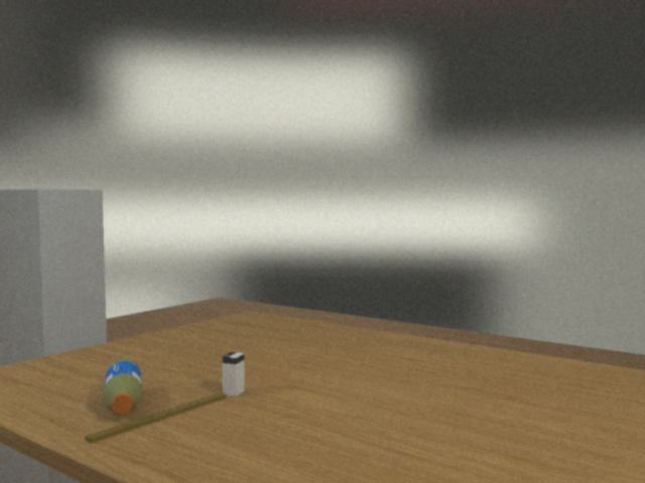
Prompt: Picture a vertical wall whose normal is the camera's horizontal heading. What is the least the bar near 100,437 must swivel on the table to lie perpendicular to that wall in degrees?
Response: 40

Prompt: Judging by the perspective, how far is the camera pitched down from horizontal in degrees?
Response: 4

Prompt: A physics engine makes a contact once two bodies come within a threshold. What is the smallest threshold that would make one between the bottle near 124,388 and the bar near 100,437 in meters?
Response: 0.015

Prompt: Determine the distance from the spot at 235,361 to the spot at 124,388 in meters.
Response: 0.187

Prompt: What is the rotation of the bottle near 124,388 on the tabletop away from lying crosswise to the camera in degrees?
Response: 72

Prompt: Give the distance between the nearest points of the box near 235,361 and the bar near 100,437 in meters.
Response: 0.008

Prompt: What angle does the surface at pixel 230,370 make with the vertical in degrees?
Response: 0

